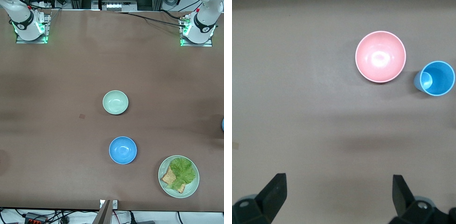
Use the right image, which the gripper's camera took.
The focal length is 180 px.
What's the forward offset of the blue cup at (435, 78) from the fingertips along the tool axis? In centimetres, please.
35.6 cm
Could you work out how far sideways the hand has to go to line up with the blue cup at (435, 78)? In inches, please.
Right 9.7 in
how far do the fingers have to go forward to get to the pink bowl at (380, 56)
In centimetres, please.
38.2 cm
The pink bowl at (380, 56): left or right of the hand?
Right
